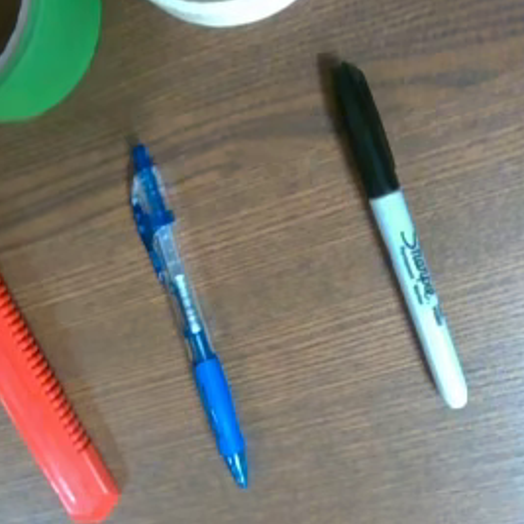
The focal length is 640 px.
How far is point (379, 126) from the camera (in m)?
0.234
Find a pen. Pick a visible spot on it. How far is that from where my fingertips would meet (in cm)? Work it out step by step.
Where the fingertips would meet: at (240, 450), depth ≈ 9.5 cm
Pen: at (154, 216), depth ≈ 25.0 cm
Forward = object depth - fingertip depth = 25.0 - 9.5 = 15.5 cm
Right of the fingertips ≈ -3.4 cm
Down from the fingertips ≈ -3.5 cm
Total distance = √(forward² + right² + down²) = √(15.5² + (-3.4)² + (-3.5)²) = 16.2 cm
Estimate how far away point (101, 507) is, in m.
0.272
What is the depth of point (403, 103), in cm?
23.8
